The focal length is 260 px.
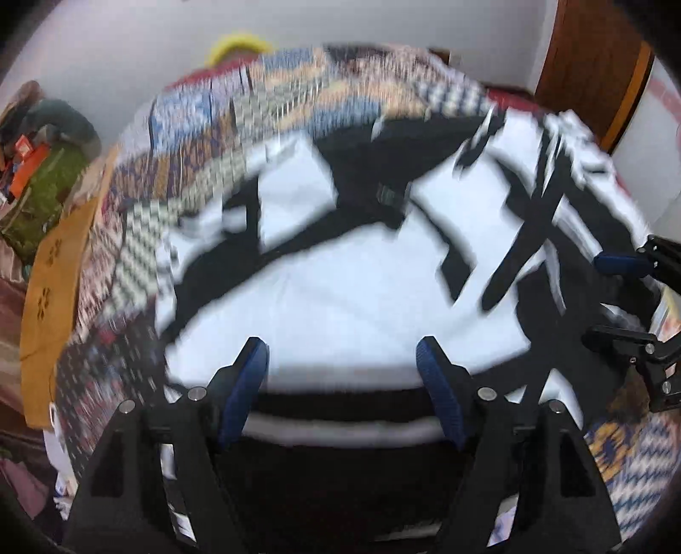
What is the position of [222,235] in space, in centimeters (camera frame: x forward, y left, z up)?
(16.7, 8.2, 2.8)

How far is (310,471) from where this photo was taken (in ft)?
0.340

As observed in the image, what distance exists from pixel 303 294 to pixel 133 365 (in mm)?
169

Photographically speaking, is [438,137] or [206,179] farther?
[206,179]

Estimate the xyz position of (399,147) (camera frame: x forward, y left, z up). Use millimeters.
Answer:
(180, -44, 97)

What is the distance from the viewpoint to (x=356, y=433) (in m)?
0.109

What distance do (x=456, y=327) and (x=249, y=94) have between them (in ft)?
1.465

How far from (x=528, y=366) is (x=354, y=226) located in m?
0.131

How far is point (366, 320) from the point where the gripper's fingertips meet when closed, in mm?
18

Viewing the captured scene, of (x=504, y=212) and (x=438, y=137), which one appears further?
(x=438, y=137)

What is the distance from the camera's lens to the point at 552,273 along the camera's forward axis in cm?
13.0

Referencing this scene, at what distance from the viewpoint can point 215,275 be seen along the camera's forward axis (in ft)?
0.513

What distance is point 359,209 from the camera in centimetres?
16.0

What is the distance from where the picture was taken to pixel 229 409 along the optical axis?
0.236ft

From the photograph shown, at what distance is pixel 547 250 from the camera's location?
13.7 centimetres

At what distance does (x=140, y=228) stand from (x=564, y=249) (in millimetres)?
474

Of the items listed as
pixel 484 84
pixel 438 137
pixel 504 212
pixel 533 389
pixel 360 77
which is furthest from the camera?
pixel 484 84

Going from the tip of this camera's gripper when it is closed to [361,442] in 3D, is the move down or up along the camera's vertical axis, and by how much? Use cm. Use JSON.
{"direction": "down", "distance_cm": 4.5}

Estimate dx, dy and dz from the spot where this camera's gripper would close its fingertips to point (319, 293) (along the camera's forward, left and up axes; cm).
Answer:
(1.1, 1.1, 2.5)

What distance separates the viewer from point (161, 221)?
297 mm

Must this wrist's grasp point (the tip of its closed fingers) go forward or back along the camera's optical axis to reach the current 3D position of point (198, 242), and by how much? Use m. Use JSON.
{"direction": "forward", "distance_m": 0.038}

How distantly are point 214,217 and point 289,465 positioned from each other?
17.1 centimetres

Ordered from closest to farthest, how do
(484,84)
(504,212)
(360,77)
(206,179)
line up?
(504,212) < (206,179) < (360,77) < (484,84)

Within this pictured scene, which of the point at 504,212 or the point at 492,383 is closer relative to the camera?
the point at 492,383

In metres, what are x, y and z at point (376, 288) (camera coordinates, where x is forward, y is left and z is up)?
(0.139, -0.019, -0.007)

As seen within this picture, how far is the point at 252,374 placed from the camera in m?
0.098

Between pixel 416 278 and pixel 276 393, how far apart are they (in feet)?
0.318
